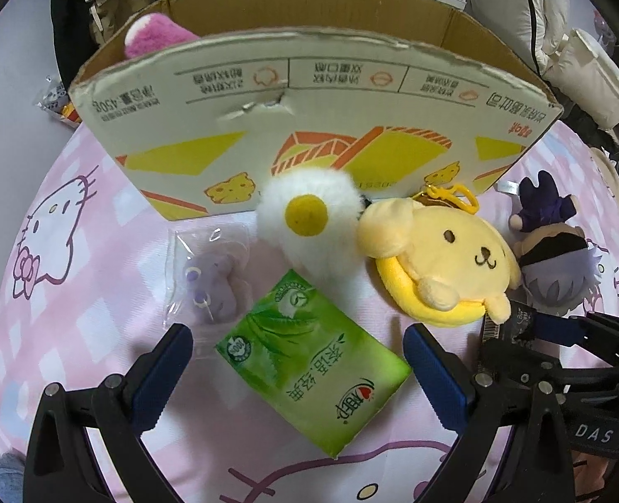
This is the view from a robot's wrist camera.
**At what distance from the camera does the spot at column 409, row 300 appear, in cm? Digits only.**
10.9

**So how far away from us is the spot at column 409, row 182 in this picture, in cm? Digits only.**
14.6

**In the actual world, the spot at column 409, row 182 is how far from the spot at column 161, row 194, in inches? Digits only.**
5.7

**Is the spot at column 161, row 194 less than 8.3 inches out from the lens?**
Yep

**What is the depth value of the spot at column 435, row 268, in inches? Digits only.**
4.1

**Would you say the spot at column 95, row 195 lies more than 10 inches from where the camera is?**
Nope

